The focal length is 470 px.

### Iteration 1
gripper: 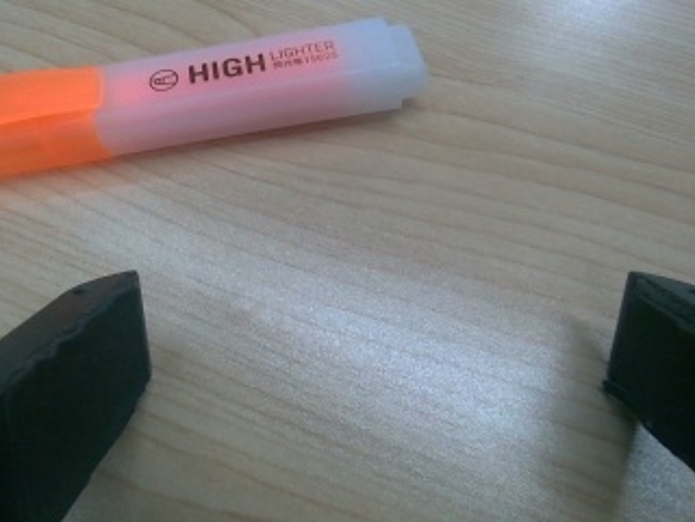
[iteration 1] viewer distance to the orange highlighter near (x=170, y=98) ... 0.112 m
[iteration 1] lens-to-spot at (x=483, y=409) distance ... 0.095 m

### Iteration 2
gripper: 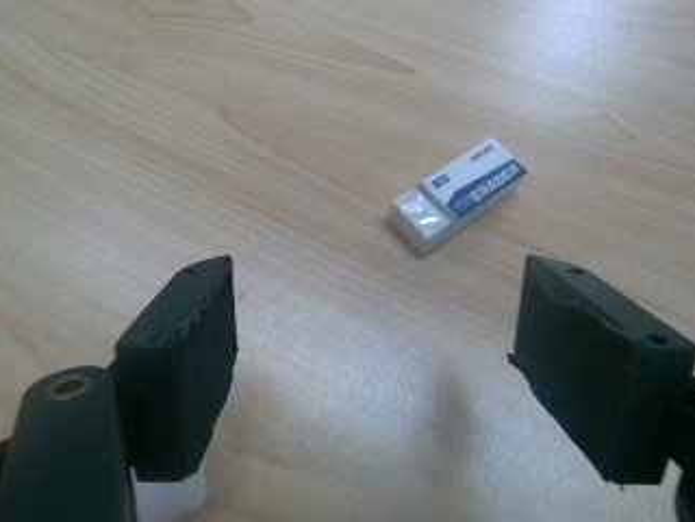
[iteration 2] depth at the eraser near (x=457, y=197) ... 0.146 m
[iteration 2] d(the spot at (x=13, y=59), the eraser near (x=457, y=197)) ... 0.177 m

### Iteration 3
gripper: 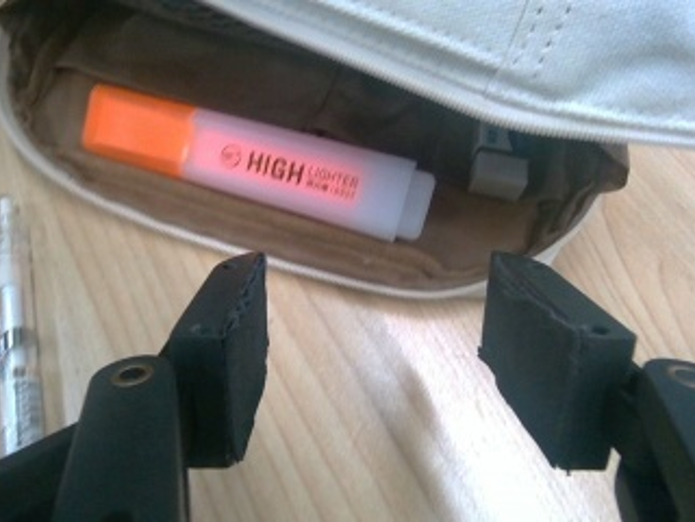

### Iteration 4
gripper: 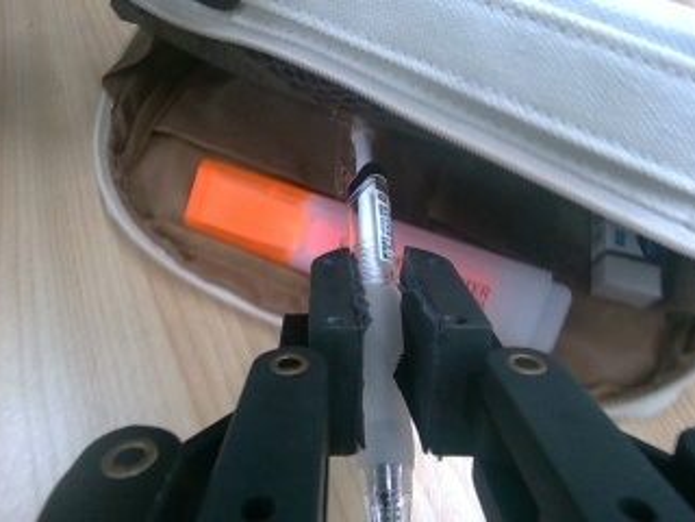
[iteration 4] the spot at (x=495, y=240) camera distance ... 0.168 m

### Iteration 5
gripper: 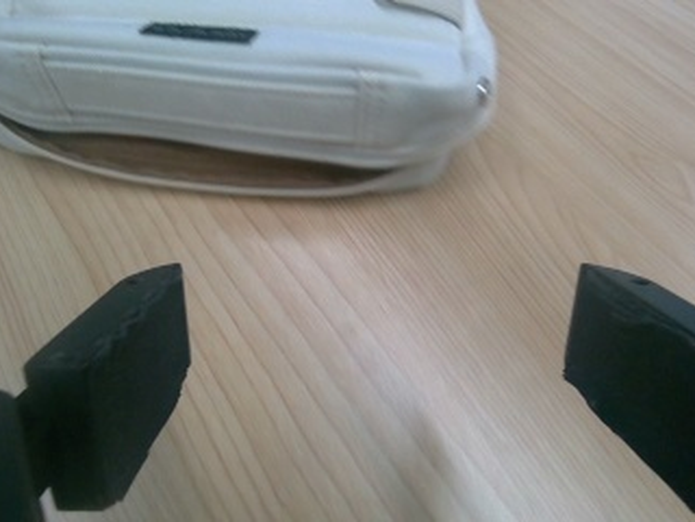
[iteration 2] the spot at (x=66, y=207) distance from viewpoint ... 0.150 m
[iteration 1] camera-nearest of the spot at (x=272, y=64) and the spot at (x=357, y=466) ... the spot at (x=357, y=466)
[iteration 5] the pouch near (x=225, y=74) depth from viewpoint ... 0.165 m
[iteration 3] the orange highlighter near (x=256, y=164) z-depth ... 0.150 m
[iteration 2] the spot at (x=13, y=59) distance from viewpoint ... 0.180 m
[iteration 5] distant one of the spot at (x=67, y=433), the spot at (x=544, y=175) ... the spot at (x=544, y=175)
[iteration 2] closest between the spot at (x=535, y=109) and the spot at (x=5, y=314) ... the spot at (x=5, y=314)
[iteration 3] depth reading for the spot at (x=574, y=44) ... 0.098 m
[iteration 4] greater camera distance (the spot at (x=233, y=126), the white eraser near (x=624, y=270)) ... the spot at (x=233, y=126)
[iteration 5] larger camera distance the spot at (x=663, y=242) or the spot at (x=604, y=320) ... the spot at (x=663, y=242)
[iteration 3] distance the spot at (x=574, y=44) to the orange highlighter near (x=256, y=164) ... 0.093 m
